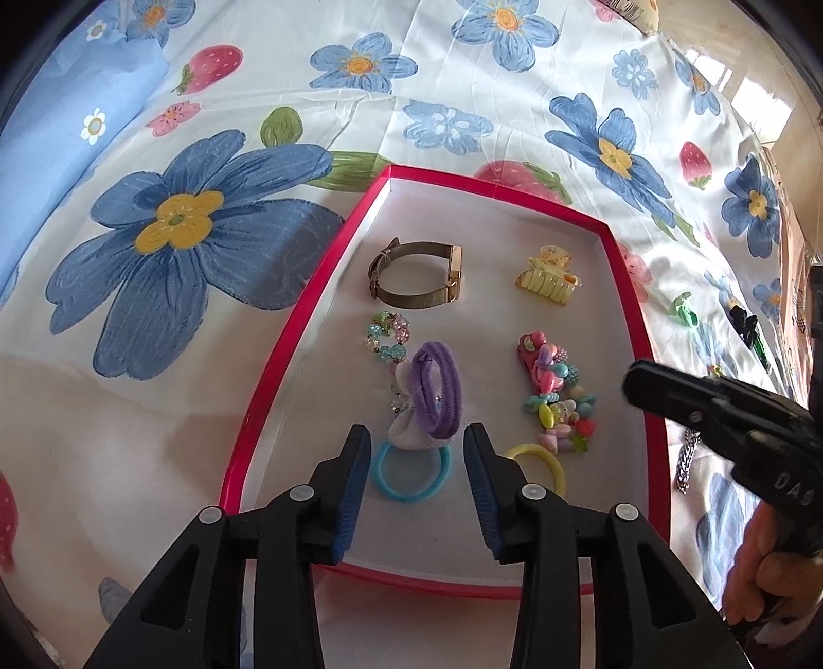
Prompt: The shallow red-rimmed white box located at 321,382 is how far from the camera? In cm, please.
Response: 16.1 centimetres.

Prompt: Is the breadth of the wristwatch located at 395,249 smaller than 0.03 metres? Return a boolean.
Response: False

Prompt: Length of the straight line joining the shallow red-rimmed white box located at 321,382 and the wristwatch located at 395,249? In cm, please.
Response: 10.5 centimetres.

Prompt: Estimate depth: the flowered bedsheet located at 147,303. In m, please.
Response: 0.151 metres.

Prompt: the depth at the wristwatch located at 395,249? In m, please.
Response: 0.209 metres.

